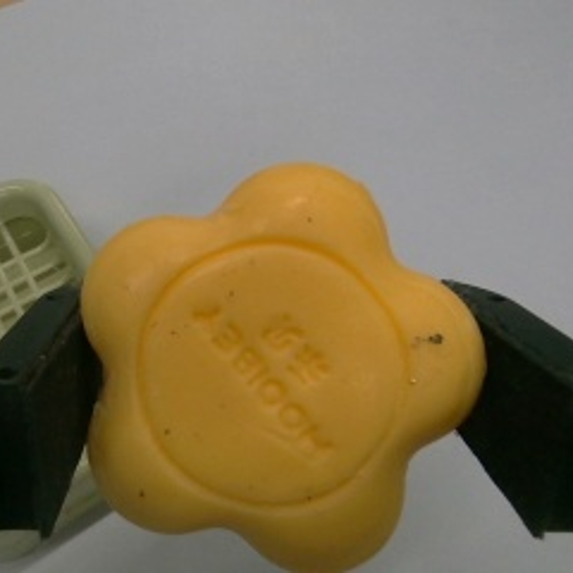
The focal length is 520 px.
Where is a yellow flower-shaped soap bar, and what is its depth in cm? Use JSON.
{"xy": [292, 352], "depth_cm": 7.1}
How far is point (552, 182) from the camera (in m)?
0.239
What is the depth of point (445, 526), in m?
0.166
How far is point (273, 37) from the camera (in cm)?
30.4
